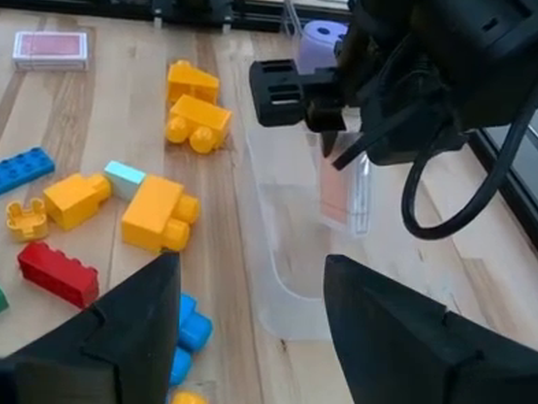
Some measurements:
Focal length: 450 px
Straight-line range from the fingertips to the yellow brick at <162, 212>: 11.9 inches.
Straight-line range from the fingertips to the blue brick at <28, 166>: 15.5 inches.
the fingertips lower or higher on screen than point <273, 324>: Higher.
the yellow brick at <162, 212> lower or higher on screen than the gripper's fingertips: Higher.
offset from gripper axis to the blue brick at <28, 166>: 7.7 inches to the left, then 2.9 inches down.
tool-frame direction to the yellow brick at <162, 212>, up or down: Down.
